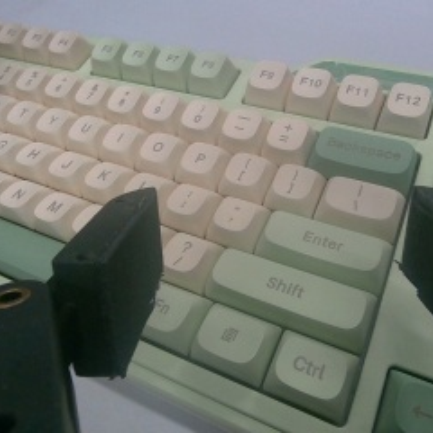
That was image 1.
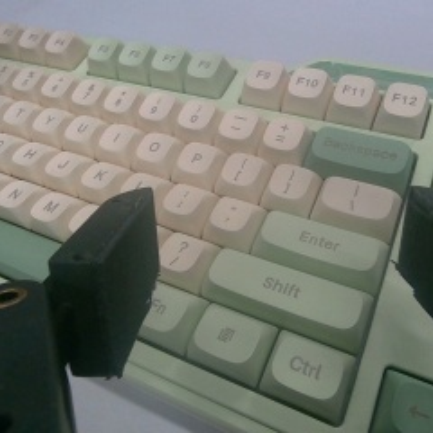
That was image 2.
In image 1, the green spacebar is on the left.
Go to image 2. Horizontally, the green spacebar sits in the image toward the left.
